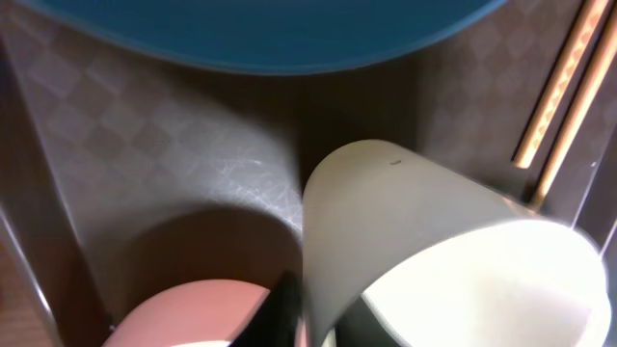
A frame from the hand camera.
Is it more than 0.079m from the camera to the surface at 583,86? yes
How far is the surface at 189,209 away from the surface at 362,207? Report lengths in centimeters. 8.3
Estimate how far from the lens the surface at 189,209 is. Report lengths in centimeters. 13.8
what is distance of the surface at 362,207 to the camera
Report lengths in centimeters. 9.2
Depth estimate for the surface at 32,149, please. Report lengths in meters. 0.115
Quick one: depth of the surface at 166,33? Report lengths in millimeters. 71
